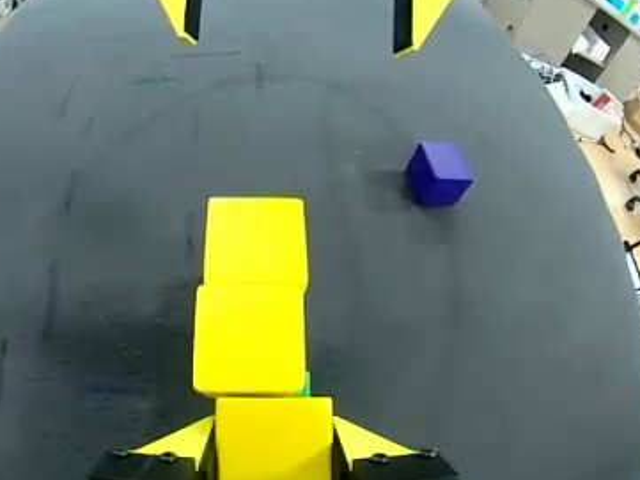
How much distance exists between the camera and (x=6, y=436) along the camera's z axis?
12.7 cm

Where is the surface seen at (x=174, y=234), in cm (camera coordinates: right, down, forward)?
(-8.3, -0.4, 20.3)

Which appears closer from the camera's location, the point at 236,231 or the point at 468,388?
the point at 236,231

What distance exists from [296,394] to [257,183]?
15.8 centimetres

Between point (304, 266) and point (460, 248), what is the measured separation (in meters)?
0.156

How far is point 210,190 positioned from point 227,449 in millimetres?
168

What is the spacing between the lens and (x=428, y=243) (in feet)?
0.755

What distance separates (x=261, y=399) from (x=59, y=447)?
0.455ft

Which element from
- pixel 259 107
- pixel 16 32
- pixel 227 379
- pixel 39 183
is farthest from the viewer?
pixel 16 32

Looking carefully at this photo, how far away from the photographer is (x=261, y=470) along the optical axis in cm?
8.0

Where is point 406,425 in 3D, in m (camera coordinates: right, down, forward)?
(0.048, 0.096, 0.175)

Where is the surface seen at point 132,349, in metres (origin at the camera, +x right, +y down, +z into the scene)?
(-0.096, 0.056, 0.168)

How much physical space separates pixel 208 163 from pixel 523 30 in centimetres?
191.9

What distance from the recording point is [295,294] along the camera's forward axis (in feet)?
0.346

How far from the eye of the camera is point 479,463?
0.170 metres

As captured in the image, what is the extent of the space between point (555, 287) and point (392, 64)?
23.5 cm

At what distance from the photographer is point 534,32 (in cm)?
143.4

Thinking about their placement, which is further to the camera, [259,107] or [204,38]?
[204,38]

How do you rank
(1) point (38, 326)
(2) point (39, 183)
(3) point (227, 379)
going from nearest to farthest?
(3) point (227, 379)
(1) point (38, 326)
(2) point (39, 183)

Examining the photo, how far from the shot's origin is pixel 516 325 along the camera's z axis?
0.707 feet

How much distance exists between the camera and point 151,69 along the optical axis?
0.268 meters

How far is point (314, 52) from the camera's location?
307 mm

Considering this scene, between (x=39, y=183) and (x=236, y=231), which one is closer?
(x=236, y=231)
